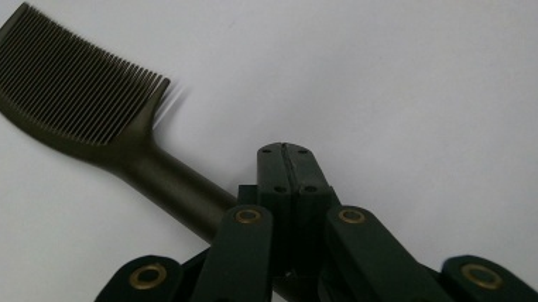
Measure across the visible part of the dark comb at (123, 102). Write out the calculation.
Physical size ≈ 4.7 cm
Edge pixels: (89, 161), (143, 69)
Apparent size = sqrt((143 - 89)^2 + (161 - 69)^2) = 107 px
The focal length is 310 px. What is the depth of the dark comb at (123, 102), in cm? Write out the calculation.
Depth = focal length * physical size / apparent size = 310 * 4.7 / 107 = 13.6 cm
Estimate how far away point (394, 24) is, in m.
0.125
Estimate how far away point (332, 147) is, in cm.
11.7
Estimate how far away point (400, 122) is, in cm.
11.5
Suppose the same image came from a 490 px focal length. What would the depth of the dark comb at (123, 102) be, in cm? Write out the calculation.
Depth = focal length * physical size / apparent size = 490 * 4.7 / 107 = 21.5 cm
